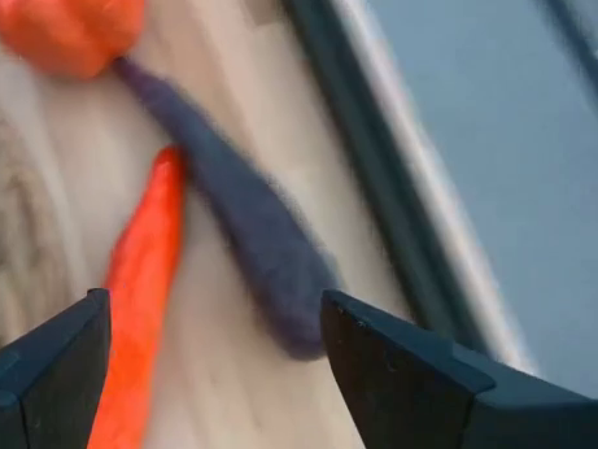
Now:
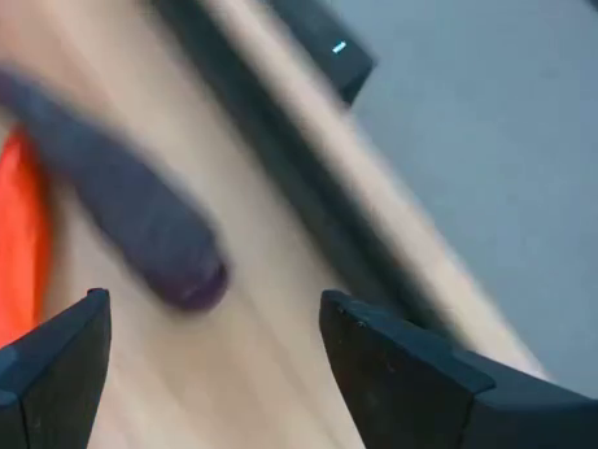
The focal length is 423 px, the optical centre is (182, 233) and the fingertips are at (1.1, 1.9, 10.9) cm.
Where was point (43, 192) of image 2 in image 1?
[185, 207]
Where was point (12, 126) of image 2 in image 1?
[166, 144]
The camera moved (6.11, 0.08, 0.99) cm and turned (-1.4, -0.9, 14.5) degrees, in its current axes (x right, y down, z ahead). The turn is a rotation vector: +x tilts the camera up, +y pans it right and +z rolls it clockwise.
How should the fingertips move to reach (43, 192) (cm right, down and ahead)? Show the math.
In image 1: (185, 207)
Lens distortion: small
With the camera's turn undone = (185, 207) rotated by (1.4, 0.9, -14.5) degrees = (184, 196)
Parallax in x = 184 − 43 = 141 px
Pixels from centre = 184 − 182 = 2 px
Depth = (focal length × move right − pixels from centre × move ahead) / parallax = (423 × 6.11 − 2 × 0.99) / 141 = (2584.53 − 1.98) / 141 = 2582.55 / 141 = 18.3 cm
Right of the camera = (x − centre x) × depth / focal length = (43 − 182) × 18.3 / 423 = -6.0 cm
Down from the camera = (y − centre y) × depth / focal length = (192 − 233) × 18.3 / 423 = -1.8 cm
From the fingertips = (right, down, depth) − fingertips = (-6.0, -1.8, 18.3) − (1.1, 1.9, 10.9) = (-7.1, -3.7, 7.4) cm
If I closed now, would that point be between the fingertips? no
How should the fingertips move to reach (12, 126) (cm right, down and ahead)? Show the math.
In image 1: (166, 144)
Lens distortion: small
With the camera's turn undone = (166, 144) rotated by (1.4, 0.9, -14.5) degrees = (149, 139)
Parallax in x = 149 − 12 = 137 px
Pixels from centre = 149 − 182 = -33 px
Depth = (focal length × move right − pixels from centre × move ahead) / parallax = (423 × 6.11 − (-33) × 0.99) / 137 = (2584.53 − (-32.67)) / 137 = 2617.2 / 137 = 19.1 cm
Right of the camera = (x − centre x) × depth / focal length = (12 − 182) × 19.1 / 423 = -7.7 cm
Down from the camera = (y − centre y) × depth / focal length = (126 − 233) × 19.1 / 423 = -4.8 cm
From the fingertips = (right, down, depth) − fingertips = (-7.7, -4.8, 19.1) − (1.1, 1.9, 10.9) = (-8.8, -6.7, 8.2) cm
If I closed now, would that point be between the fingertips? no
